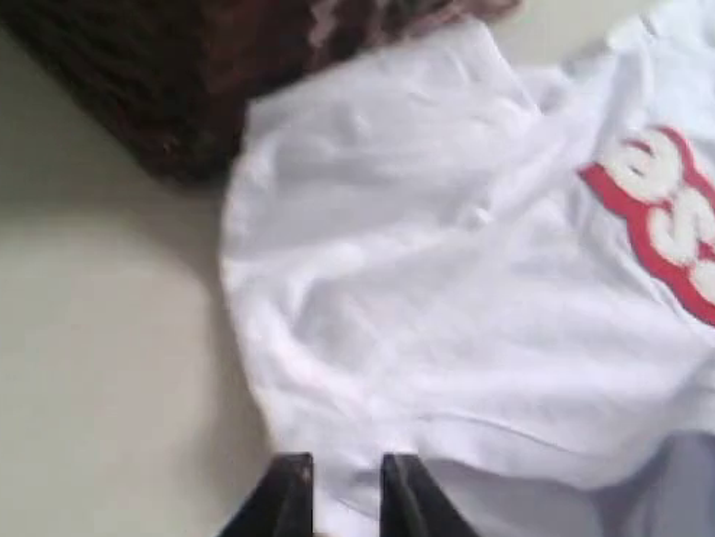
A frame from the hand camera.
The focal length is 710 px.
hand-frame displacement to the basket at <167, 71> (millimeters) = left: 71, up: 63 and forward: 191
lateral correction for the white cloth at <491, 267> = right
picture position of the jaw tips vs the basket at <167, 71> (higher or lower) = lower
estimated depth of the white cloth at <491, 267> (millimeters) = 316
